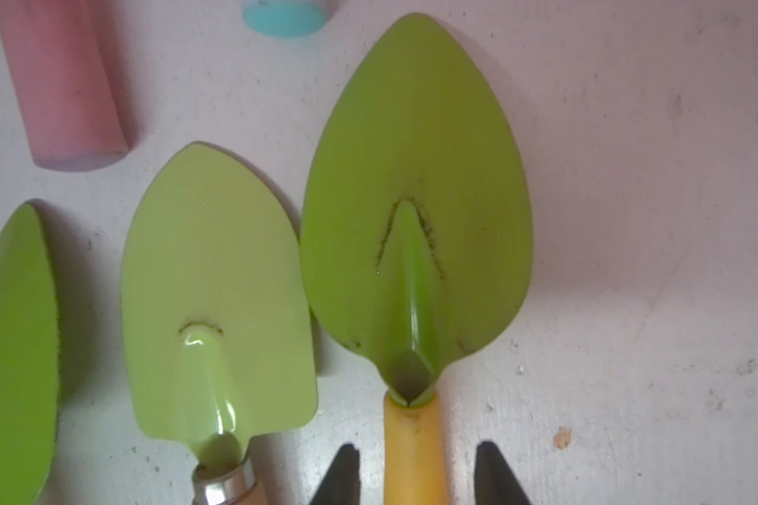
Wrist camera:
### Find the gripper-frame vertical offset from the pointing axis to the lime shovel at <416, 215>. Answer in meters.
up 0.04

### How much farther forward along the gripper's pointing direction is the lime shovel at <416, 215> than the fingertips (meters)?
0.04

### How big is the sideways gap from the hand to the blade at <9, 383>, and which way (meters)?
left 0.14

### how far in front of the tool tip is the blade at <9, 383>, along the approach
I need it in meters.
0.04

